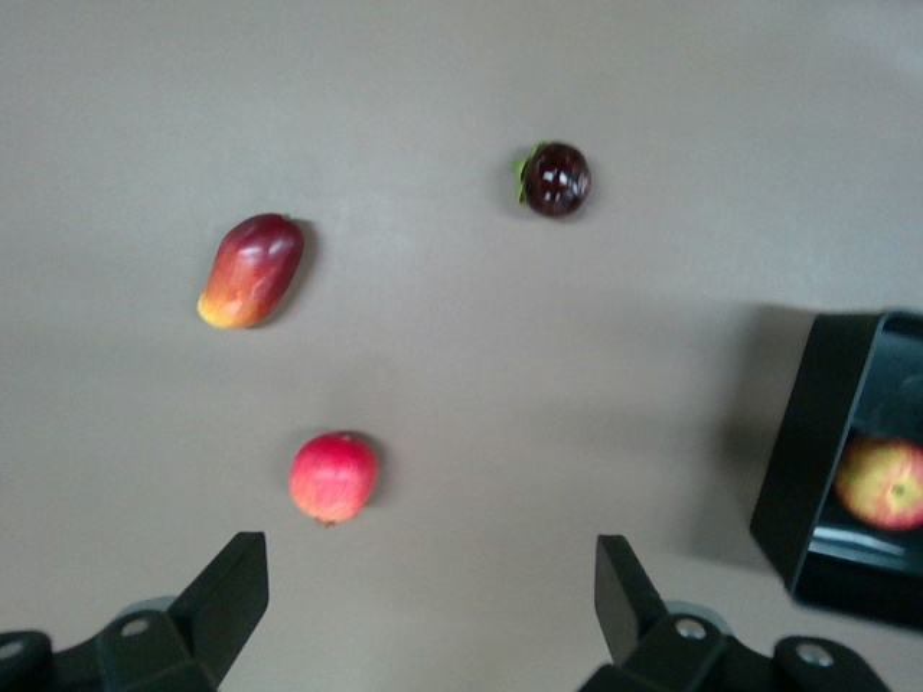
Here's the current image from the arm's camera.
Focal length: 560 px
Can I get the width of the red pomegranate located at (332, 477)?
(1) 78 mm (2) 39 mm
1
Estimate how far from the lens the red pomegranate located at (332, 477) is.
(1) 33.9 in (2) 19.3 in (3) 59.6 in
2
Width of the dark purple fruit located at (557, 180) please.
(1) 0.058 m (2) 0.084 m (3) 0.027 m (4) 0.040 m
1
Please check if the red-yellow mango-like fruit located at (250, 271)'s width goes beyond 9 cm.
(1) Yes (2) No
2
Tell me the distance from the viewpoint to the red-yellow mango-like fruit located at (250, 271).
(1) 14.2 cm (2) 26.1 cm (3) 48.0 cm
3
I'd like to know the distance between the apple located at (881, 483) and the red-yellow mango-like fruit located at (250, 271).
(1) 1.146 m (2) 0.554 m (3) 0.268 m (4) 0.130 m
2
